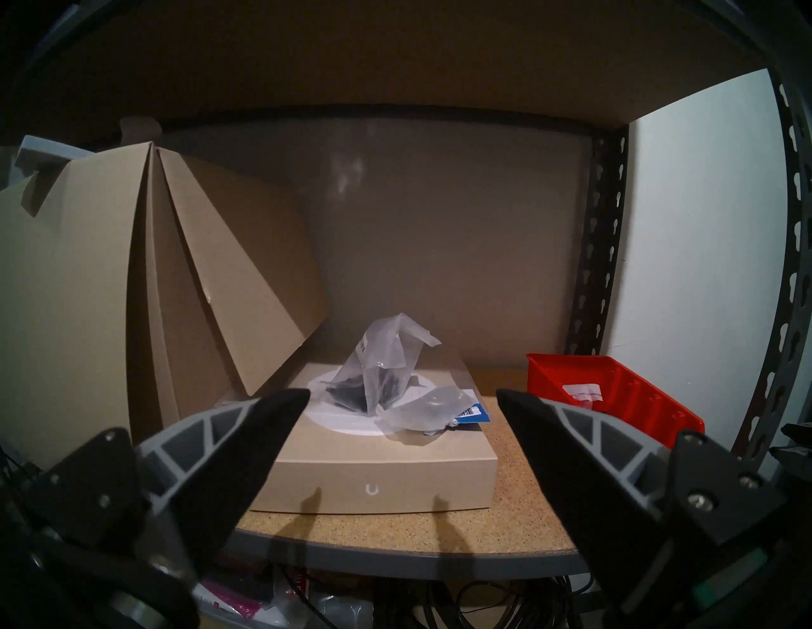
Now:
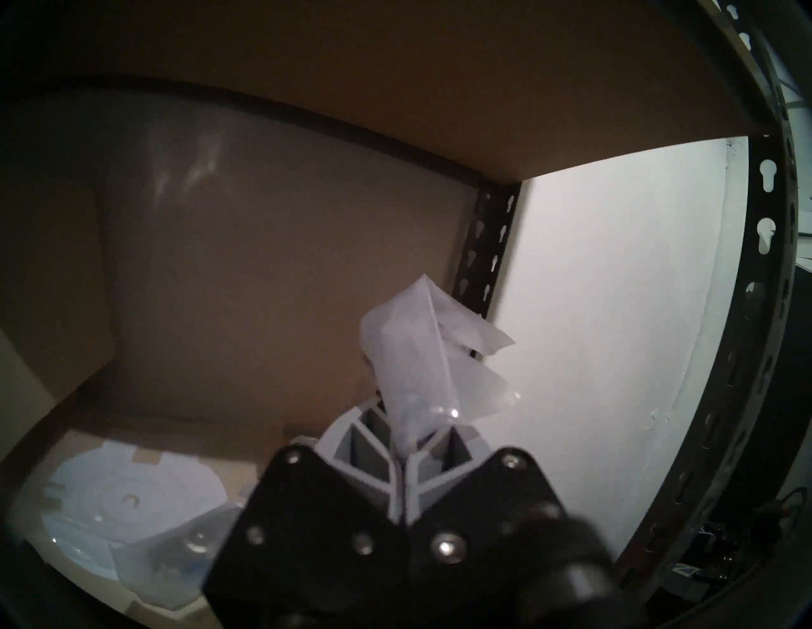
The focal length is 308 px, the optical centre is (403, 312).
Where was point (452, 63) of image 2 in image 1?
[557, 54]
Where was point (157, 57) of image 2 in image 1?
[327, 89]
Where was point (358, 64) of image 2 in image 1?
[487, 67]
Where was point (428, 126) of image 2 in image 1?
[542, 97]
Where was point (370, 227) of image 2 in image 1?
[505, 188]
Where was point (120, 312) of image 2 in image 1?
[324, 286]
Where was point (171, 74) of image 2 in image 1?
[335, 101]
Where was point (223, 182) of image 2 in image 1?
[387, 177]
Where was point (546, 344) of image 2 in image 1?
[679, 271]
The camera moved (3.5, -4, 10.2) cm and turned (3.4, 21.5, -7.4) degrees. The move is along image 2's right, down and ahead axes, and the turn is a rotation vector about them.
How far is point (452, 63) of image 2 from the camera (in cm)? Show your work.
Match in image 1: (557, 54)
Lens distortion: too large to triangulate
Estimated depth ≈ 17.3 cm
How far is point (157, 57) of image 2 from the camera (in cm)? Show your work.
Match in image 1: (327, 89)
Lens distortion: too large to triangulate
Estimated depth ≈ 19.3 cm
